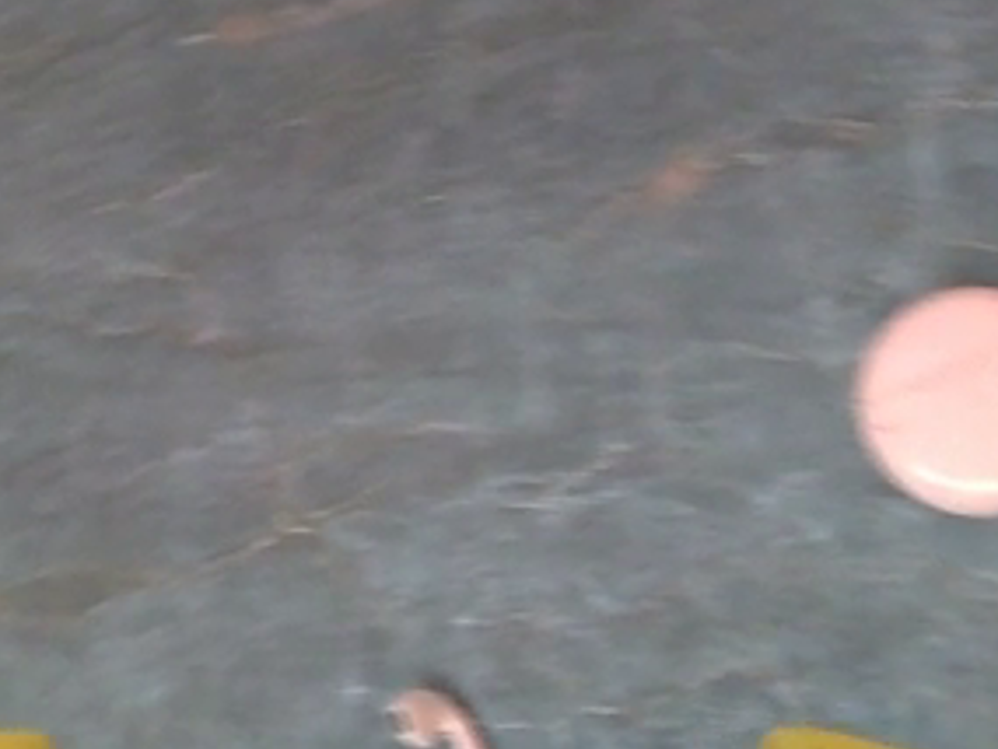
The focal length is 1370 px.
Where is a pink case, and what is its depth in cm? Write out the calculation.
Location: (982, 400)
Edges: (982, 288), (982, 516)
Size in pixels = 516 − 288 = 228 px
Real size ≈ 4.9 cm
Depth = focal length × real size / size in pixels = 1370 × 4.9 / 228 = 29.4 cm
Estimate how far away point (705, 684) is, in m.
0.33
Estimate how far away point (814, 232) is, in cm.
33.6
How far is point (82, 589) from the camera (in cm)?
43.8
